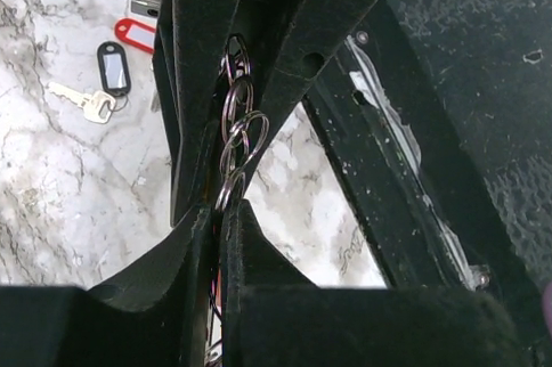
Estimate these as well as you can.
Move the red tag, not the camera: which way, horizontally, gets it centred in the image?
right
Is the black-tagged key too wide to fit between gripper fingers that open to 0.44 inches? Reply YES or NO.
YES
